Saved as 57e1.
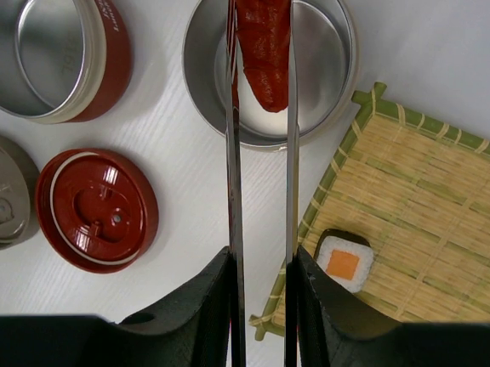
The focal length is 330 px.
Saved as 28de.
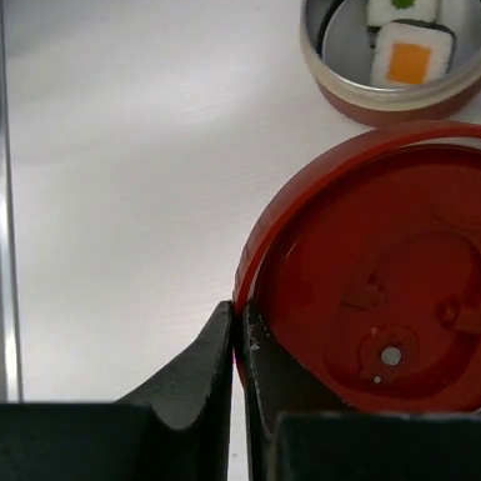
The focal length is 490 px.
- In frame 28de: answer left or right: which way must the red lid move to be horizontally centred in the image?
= left
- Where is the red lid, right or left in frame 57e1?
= left
